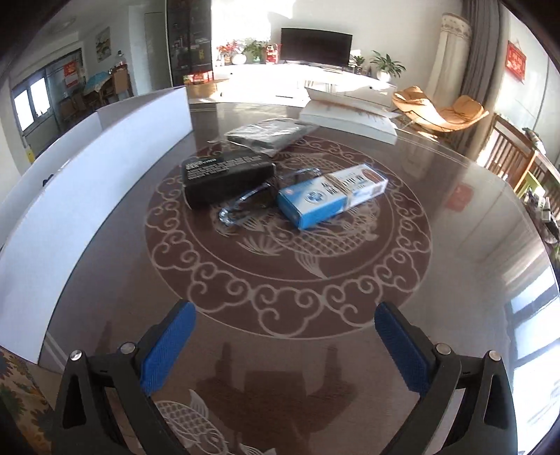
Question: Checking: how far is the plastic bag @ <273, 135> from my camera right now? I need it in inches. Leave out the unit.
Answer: 10.7

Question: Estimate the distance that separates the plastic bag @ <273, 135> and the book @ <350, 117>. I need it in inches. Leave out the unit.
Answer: 8.3

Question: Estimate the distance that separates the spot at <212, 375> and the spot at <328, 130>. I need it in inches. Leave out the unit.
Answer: 16.7

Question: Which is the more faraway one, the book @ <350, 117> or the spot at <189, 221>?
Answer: book @ <350, 117>

